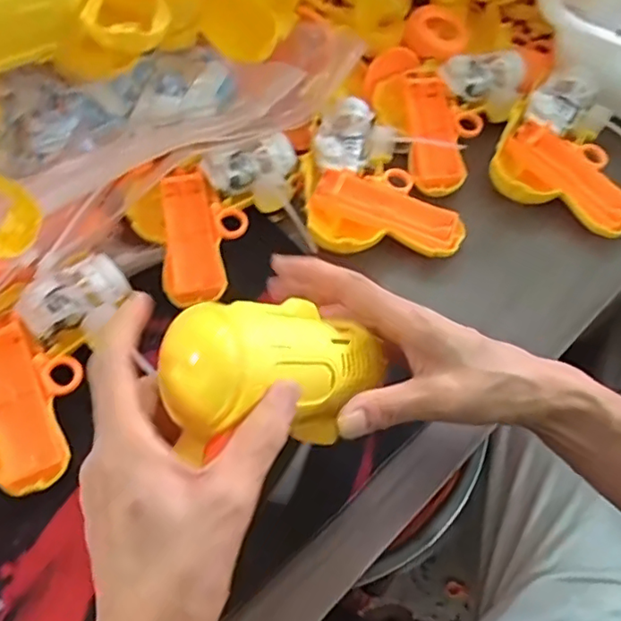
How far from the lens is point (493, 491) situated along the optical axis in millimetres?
522

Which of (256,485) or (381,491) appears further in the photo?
(381,491)

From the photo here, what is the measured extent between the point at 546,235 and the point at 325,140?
7.55 inches

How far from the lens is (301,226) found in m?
0.449

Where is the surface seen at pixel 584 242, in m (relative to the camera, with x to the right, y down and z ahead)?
(0.220, -0.054, 0.470)

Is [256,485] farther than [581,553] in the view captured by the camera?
No

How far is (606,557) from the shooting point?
46.7 centimetres

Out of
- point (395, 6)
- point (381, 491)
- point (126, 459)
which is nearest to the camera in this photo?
point (126, 459)

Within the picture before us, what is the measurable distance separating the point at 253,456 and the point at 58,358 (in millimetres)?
208

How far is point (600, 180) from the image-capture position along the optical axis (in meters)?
0.464

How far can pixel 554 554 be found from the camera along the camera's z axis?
48.1 cm

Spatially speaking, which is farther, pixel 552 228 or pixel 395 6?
pixel 395 6

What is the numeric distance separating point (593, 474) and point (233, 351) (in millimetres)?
217

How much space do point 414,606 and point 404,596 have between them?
0.071 ft

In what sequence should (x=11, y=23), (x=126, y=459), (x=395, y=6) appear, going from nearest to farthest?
(x=126, y=459) < (x=11, y=23) < (x=395, y=6)

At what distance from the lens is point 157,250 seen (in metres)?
0.448

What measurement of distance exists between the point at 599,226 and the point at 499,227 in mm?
74

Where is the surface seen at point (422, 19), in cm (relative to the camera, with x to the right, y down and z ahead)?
(10.3, -26.7, 53.8)

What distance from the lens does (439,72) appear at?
1.680ft

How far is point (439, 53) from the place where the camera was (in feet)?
1.694

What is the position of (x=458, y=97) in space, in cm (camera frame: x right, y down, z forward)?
(12.7, -18.2, 50.2)

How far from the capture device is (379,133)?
19.15 inches

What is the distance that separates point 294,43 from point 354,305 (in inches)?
11.02
